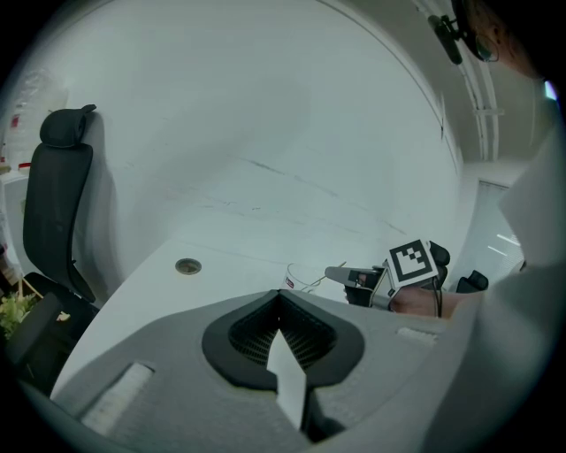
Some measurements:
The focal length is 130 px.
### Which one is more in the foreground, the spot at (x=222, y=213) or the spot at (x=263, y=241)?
the spot at (x=222, y=213)

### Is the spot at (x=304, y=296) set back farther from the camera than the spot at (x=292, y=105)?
nope

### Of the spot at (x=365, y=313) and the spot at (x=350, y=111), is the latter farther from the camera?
yep

